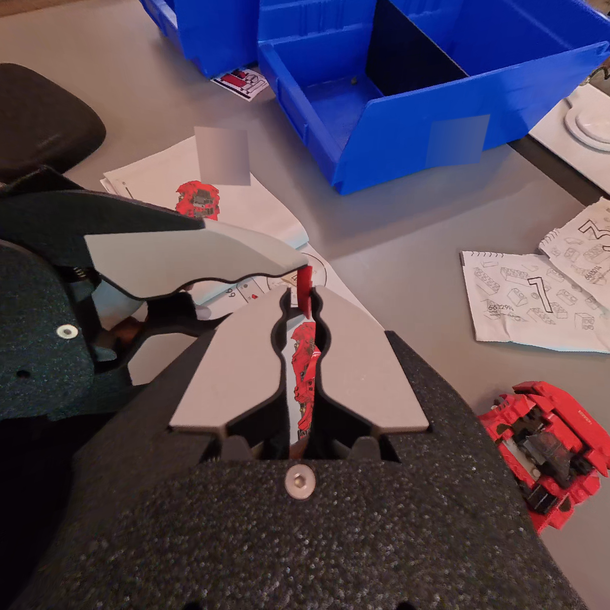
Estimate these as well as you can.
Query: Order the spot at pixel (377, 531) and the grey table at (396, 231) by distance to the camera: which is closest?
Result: The spot at pixel (377, 531)
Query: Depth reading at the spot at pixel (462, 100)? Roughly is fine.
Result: Around 216 millimeters
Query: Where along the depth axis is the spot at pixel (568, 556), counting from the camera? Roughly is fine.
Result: Around 176 millimeters
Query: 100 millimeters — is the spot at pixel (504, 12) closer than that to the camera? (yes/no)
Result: No
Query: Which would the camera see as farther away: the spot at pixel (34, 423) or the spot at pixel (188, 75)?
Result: The spot at pixel (188, 75)
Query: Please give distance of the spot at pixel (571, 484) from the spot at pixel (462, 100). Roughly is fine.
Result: Around 299 millimeters
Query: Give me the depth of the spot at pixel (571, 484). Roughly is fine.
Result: Around 170 millimeters
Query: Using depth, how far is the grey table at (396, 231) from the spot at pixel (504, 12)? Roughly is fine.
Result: Around 302 millimeters
